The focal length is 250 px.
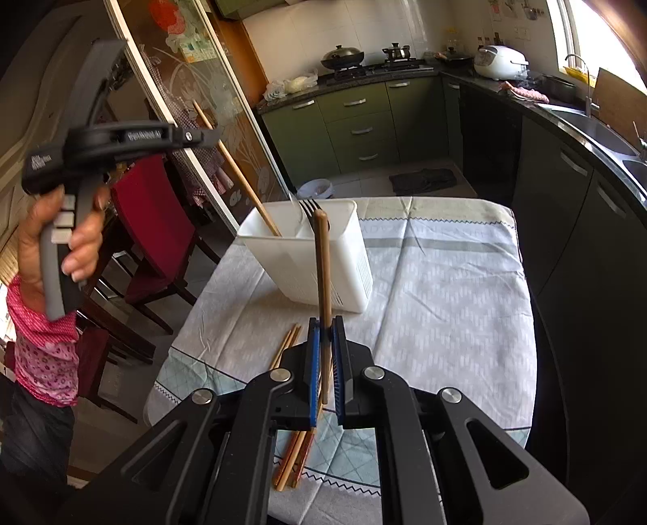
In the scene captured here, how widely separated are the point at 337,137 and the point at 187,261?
4.227 ft

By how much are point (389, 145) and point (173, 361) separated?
1.811 meters

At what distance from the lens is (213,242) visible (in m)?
1.993

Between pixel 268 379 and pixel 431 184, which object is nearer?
pixel 268 379

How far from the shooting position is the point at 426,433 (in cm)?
6.4

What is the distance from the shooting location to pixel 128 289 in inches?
45.87

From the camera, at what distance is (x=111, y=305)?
2.060 meters

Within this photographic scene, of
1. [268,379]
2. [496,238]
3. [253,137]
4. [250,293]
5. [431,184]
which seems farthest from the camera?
[431,184]

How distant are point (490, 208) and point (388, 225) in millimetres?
213

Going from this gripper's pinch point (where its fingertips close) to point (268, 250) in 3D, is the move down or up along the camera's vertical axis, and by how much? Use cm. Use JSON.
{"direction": "up", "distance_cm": 5.6}

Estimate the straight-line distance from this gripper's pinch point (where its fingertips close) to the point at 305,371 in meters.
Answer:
0.046

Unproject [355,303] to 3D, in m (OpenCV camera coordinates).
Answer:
(0.046, 0.049, 0.330)

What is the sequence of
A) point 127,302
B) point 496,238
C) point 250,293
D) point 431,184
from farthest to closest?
1. point 431,184
2. point 127,302
3. point 250,293
4. point 496,238

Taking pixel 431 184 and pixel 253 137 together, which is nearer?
pixel 253 137

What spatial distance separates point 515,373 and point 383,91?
1679 mm

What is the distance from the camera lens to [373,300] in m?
0.360

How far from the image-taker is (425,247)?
1.280ft

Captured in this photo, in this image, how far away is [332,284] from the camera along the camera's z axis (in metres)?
0.307

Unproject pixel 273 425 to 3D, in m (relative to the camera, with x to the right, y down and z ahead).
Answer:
(-0.015, 0.050, 0.066)

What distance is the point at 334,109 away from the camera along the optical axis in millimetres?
1431

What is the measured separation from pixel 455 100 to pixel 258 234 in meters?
1.526

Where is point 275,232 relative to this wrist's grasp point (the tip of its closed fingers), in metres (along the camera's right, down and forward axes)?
(-0.063, -0.082, 0.199)

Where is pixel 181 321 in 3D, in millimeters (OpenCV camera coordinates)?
(-964, 380, 1500)

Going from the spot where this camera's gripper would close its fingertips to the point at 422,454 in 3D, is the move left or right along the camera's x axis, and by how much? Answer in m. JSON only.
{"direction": "right", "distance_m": 0.024}

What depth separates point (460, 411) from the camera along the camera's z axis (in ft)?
0.189

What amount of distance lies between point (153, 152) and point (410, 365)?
345mm

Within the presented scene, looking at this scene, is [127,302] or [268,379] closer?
[268,379]
